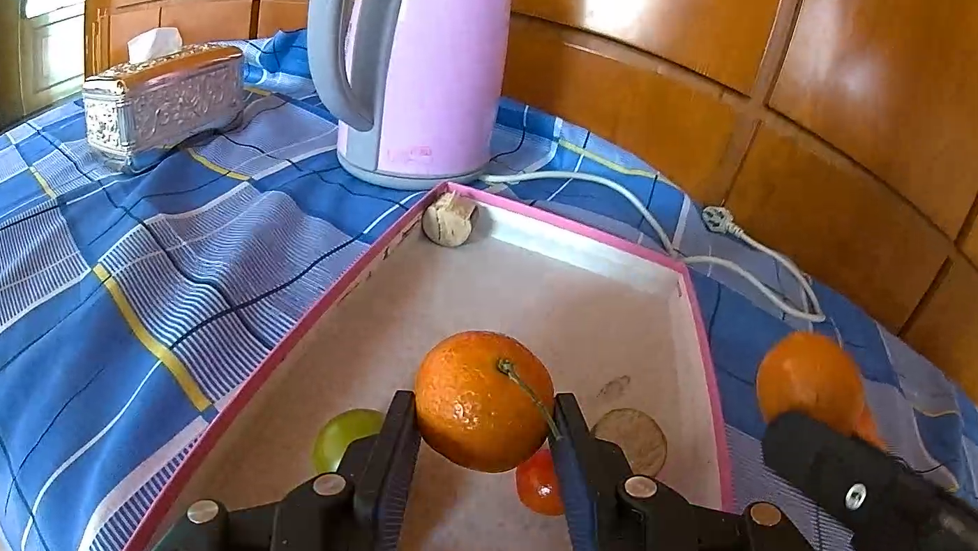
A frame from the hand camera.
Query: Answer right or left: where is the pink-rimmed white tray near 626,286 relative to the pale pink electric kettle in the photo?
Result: right
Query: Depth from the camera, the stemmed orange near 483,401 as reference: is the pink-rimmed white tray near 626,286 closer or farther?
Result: farther
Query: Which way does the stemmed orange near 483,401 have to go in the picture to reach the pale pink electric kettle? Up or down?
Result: up
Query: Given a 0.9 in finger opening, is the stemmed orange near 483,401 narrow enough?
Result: No.
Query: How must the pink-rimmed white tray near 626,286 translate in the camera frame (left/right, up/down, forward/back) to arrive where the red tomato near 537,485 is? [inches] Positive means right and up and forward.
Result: [-3, -3, -6]
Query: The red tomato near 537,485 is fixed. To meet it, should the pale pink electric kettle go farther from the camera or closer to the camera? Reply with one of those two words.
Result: closer
